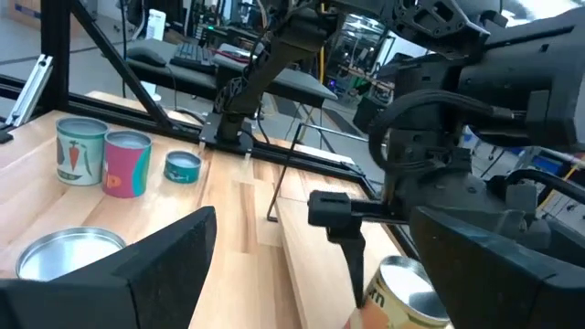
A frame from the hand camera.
Prompt: Sideways distance, fingertips to the grey-topped can at (82, 132)? Round it. Say it as you would aloud.
Response: Thirty centimetres left.

Prompt: Give the along-axis distance from the fingertip plane to the grey-topped can at (82, 132). Round it. Say it as you would aloud.
Response: Thirty-one centimetres.

